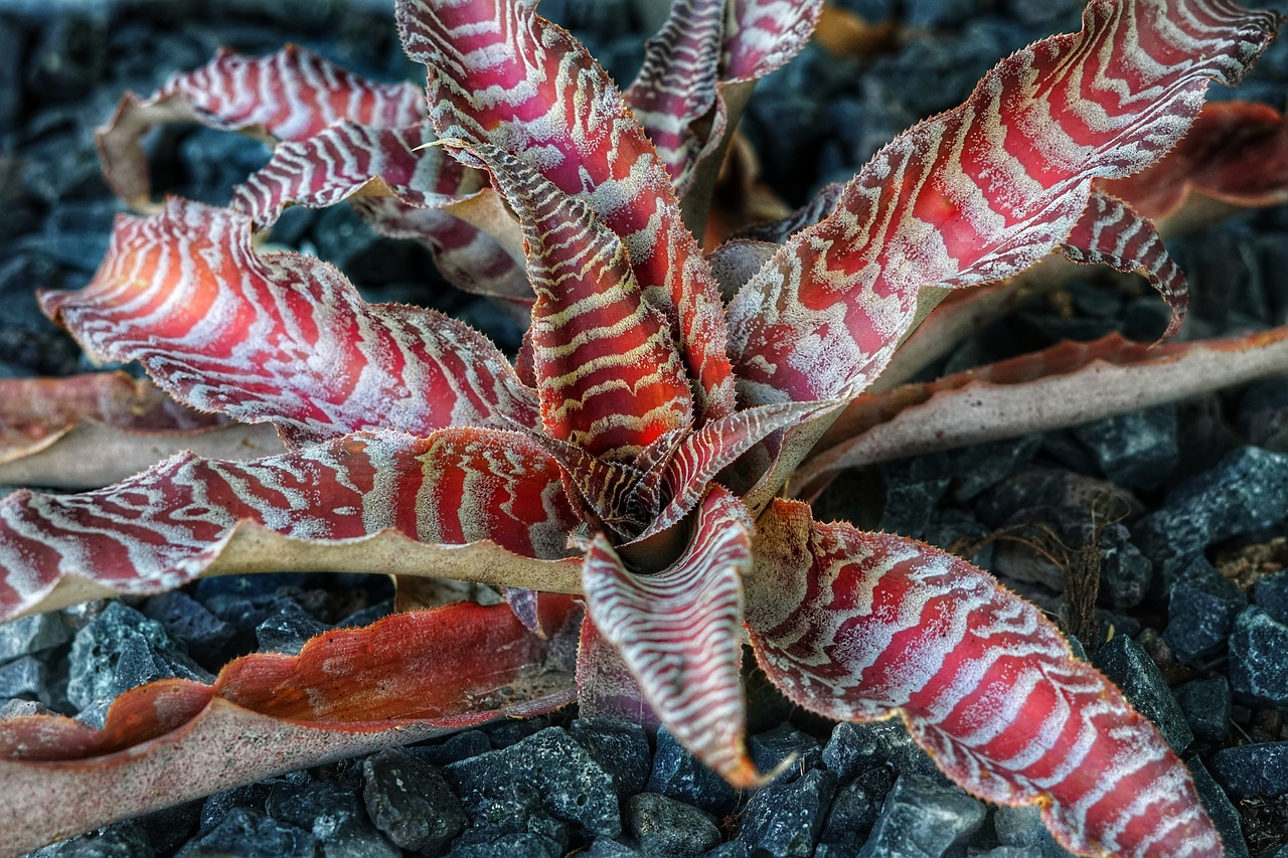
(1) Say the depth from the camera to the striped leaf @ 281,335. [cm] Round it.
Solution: approximately 44cm
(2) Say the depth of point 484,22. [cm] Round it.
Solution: approximately 43cm
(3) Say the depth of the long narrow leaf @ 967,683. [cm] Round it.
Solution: approximately 39cm
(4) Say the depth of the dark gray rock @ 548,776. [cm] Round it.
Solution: approximately 42cm
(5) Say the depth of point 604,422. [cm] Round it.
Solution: approximately 42cm
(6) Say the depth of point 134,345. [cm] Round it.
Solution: approximately 45cm
